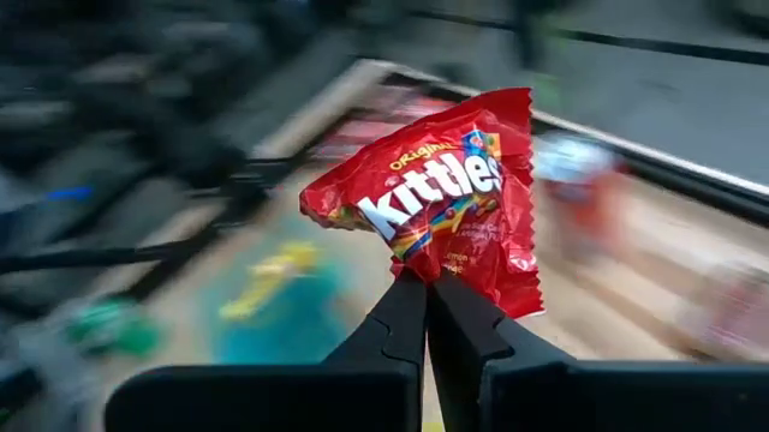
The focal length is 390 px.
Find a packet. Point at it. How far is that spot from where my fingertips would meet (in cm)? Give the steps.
Where the fingertips would meet: pixel (429, 281), depth: about 10.9 cm
Packet: pixel (428, 190), depth: about 10.1 cm
Forward = object depth - fingertip depth = 10.1 - 10.9 = -0.8 cm
Right of the fingertips: about -0.1 cm
Down from the fingertips: about -2.5 cm
Distance = sqrt(forward^2 + right^2 + down^2) = sqrt((-0.8)^2 + (-0.1)^2 + (-2.5)^2) = 2.6 cm
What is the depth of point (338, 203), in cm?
10.5
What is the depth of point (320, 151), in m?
0.725
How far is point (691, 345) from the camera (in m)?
0.302
